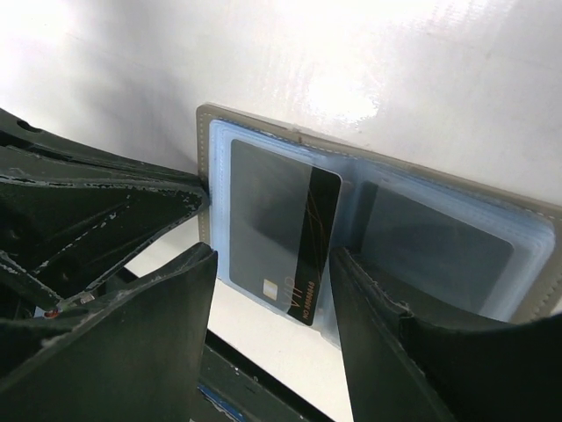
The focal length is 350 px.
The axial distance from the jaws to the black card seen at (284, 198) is 1.7 centimetres.
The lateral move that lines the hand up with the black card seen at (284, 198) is 0.5 centimetres right.
